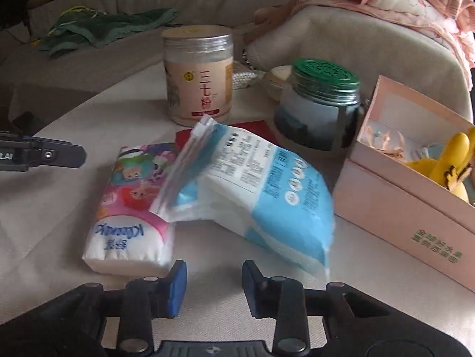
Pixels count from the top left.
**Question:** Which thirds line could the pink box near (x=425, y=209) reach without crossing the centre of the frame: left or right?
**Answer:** Right.

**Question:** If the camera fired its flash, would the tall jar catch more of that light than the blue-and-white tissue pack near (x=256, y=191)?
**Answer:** No.

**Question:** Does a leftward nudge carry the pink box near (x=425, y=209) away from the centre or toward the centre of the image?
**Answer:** Toward the centre.

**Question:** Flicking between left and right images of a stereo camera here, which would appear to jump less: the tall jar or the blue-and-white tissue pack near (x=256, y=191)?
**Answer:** The tall jar.

